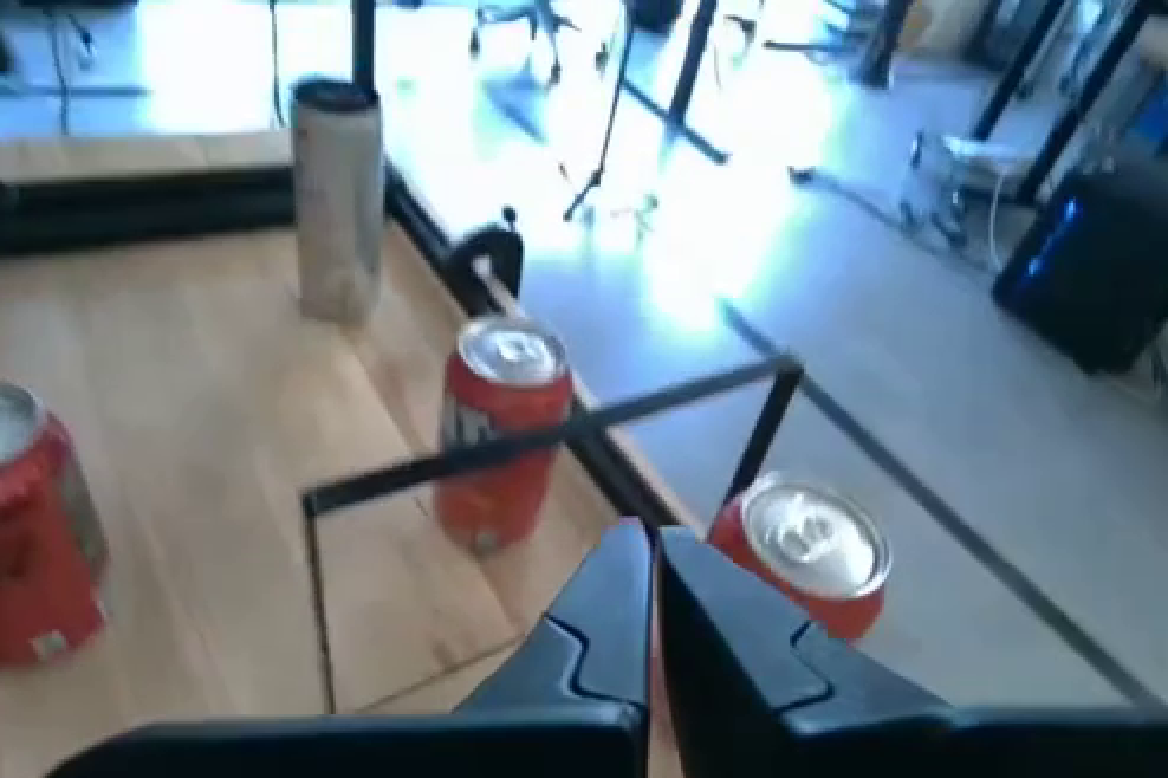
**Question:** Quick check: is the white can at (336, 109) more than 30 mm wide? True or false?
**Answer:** true

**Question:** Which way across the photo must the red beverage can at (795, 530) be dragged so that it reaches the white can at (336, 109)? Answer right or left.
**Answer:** left

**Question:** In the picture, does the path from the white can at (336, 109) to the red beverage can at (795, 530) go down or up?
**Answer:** down

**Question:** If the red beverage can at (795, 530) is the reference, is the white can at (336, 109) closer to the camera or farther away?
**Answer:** farther

